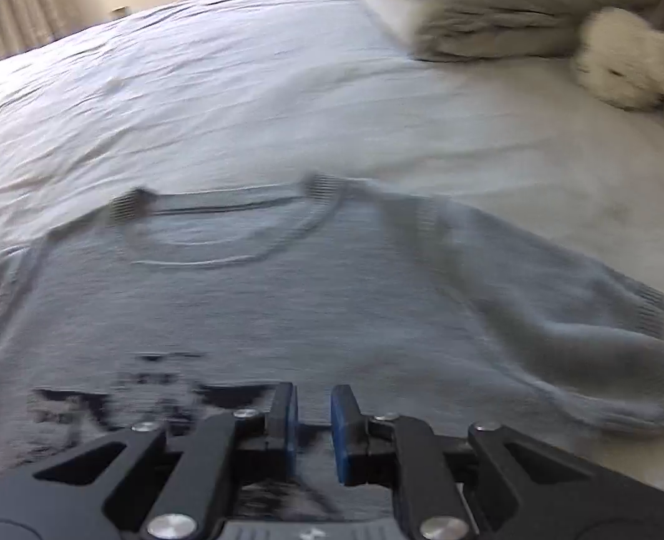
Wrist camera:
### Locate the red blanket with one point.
I can't answer that: there isn't a red blanket in the photo.

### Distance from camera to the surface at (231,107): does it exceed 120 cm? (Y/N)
N.

